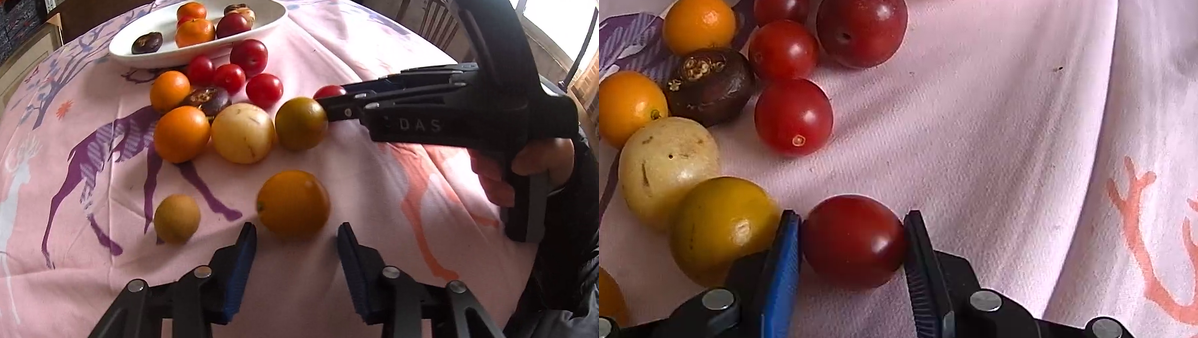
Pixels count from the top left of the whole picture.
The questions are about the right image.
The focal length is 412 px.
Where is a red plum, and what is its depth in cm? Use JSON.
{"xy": [854, 242], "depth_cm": 10.6}
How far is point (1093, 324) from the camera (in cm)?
6.5
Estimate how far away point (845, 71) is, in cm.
18.3
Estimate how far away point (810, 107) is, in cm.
14.4
